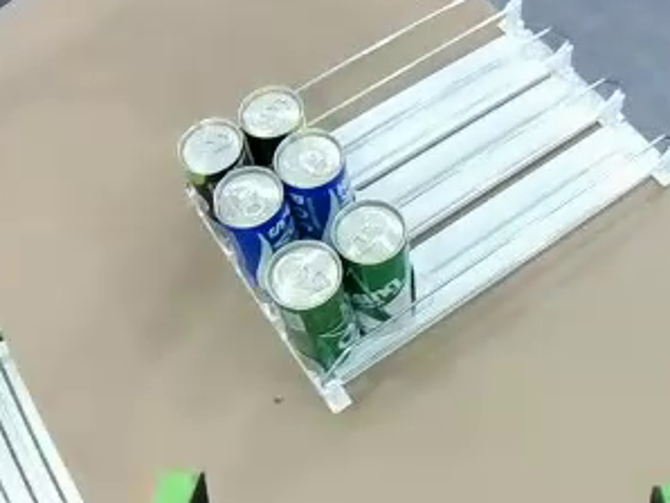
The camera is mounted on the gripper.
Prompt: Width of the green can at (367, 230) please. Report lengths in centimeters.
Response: 4.5 centimeters

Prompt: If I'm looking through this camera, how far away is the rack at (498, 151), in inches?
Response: 29.0 inches

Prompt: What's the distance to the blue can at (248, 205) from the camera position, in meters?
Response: 0.563 meters

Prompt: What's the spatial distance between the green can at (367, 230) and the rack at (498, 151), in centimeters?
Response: 22.9 centimeters

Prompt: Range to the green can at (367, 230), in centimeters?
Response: 55.3 centimeters

